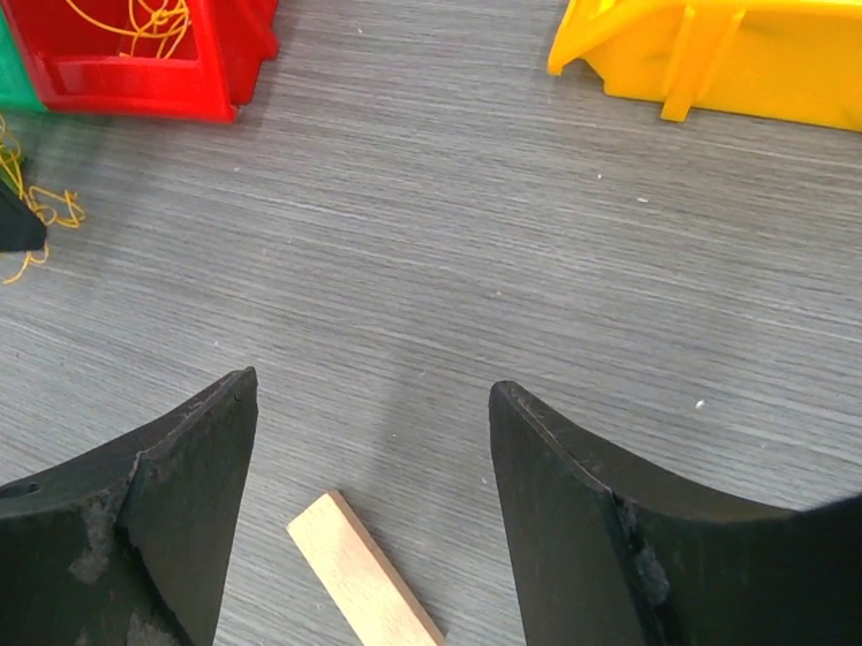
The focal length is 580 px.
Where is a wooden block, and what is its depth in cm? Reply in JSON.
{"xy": [367, 572], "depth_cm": 23.4}
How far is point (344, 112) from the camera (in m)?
0.31
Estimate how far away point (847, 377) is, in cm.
22.1
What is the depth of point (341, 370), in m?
0.27
